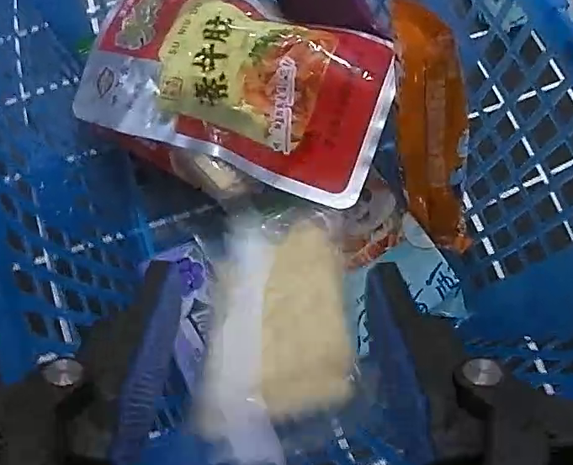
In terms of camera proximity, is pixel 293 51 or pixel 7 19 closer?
pixel 7 19

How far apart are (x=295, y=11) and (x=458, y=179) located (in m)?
0.121

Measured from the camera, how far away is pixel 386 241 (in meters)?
0.196

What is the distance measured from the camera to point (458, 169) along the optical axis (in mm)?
186

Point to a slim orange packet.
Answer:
(431, 130)

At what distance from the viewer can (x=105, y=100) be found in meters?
0.208

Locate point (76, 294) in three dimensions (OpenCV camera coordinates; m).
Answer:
(-0.063, 0.021, 0.148)

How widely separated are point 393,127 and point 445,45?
42 mm

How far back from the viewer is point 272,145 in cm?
18.9

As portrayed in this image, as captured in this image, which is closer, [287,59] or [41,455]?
[41,455]

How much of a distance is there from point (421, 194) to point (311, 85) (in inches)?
2.31

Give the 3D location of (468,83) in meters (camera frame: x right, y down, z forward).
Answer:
(0.066, -0.052, 0.172)

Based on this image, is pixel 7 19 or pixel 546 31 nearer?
pixel 546 31

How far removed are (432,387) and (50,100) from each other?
0.171 metres

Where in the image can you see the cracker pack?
(288, 332)

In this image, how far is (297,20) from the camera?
0.242 meters

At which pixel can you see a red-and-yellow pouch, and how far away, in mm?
[246,97], 189 mm

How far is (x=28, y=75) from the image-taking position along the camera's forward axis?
0.160m

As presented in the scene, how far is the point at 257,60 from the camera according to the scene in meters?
0.190

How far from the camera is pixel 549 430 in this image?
7.0 cm
